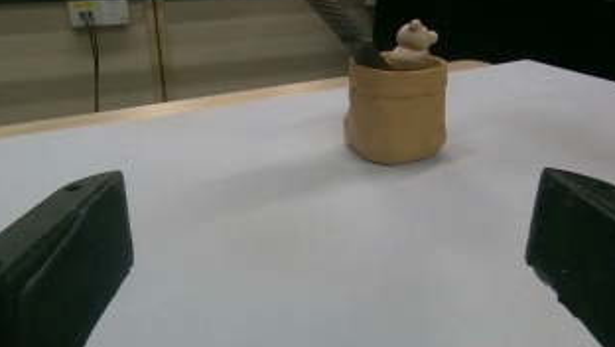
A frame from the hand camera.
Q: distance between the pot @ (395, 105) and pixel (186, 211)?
It comes to 17.3cm.
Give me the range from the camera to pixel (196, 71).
150.4cm, roughly.
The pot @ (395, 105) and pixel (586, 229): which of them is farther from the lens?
The pot @ (395, 105) is farther.
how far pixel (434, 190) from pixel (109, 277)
27.2cm
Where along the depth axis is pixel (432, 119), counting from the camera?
It's about 34.3cm away.
